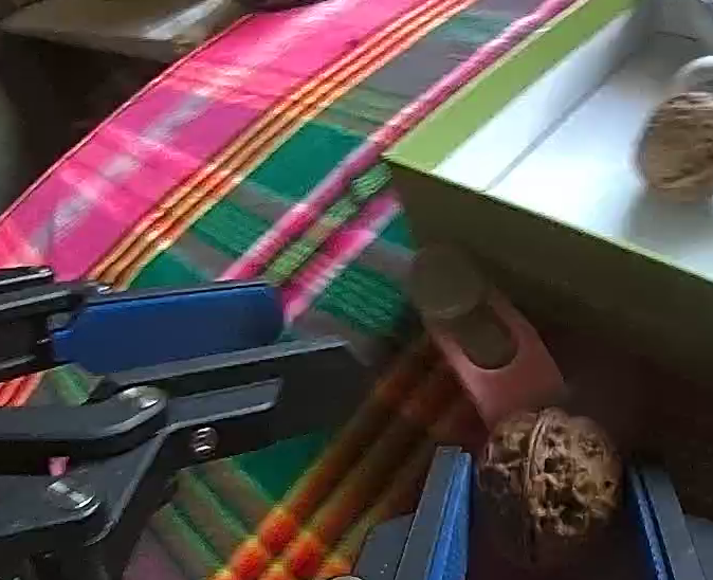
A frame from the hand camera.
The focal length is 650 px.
Looking at pixel 388,83 and pixel 420,573, what sits nearer the lens is pixel 420,573.
Of the two, pixel 492,47 and pixel 148,129, the farther is pixel 148,129.
Pixel 208,486 has a depth from the camera of 15.8 centimetres.
The distance between the lens and pixel 560,314 is 14.4 centimetres.
